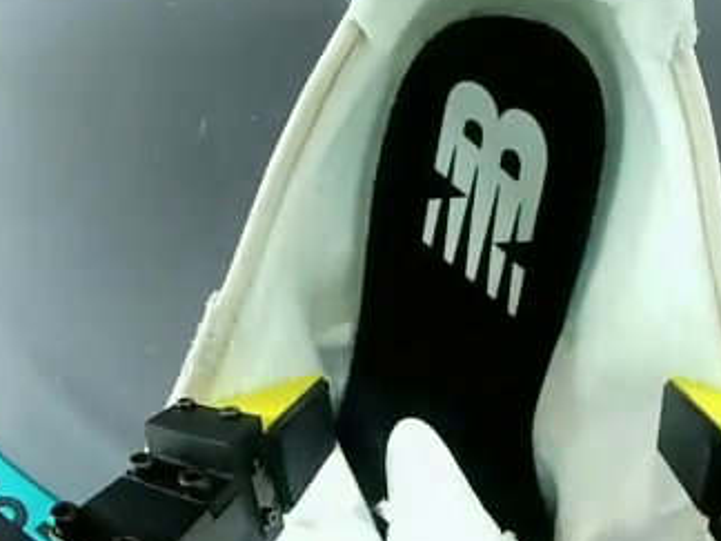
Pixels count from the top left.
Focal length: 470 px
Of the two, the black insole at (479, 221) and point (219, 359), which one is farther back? the black insole at (479, 221)
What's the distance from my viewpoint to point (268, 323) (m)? 0.099 m
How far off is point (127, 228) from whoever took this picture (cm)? 20.8 cm
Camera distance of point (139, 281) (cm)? 21.1 cm
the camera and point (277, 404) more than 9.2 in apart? no
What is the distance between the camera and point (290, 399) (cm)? 9.7 cm
